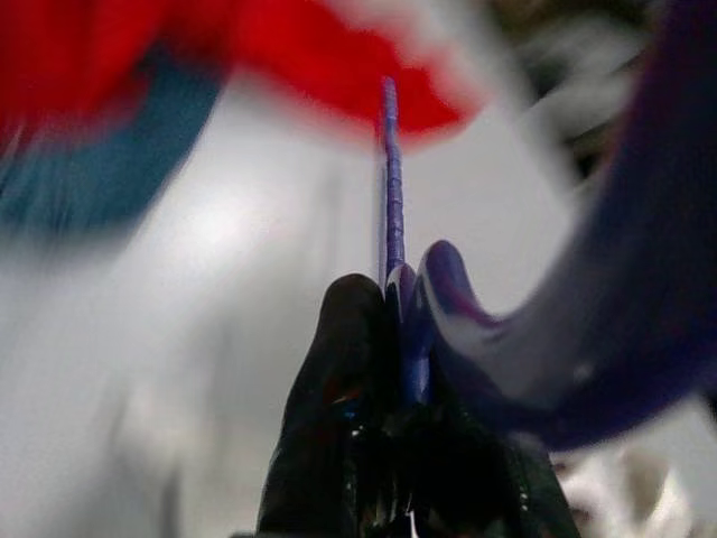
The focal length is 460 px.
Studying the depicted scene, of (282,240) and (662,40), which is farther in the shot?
(282,240)

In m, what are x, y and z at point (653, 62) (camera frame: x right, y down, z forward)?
(0.042, -0.029, 0.065)

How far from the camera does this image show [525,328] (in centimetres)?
7.0

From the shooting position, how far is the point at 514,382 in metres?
0.068

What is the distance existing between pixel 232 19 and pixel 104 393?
0.865 feet

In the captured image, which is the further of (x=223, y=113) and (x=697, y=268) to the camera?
(x=223, y=113)

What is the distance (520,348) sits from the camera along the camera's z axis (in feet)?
0.228

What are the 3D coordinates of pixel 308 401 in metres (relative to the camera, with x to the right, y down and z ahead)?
(-0.007, 0.020, 0.066)

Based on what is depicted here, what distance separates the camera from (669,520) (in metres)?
0.297

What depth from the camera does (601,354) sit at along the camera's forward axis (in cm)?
6.6

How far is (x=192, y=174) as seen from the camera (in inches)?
11.18

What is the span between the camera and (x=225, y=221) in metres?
0.285

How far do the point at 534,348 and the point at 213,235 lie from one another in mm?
237

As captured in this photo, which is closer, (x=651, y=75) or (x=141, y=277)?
(x=651, y=75)

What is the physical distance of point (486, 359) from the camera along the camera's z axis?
2.77 inches

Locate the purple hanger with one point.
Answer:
[390, 191]

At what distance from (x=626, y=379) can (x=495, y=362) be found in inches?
0.72

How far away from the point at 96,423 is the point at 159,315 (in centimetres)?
5.8
